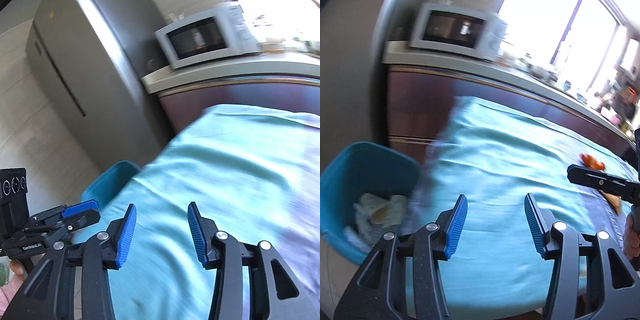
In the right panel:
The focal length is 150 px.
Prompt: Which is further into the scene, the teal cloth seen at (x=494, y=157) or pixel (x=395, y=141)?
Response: pixel (x=395, y=141)

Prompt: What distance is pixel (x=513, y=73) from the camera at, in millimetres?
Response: 594

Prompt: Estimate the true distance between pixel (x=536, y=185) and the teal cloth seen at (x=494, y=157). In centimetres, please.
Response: 7.5

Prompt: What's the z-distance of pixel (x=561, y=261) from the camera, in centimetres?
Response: 4.7

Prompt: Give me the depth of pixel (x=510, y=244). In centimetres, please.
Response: 13.2

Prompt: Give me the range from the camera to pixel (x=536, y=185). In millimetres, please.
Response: 207

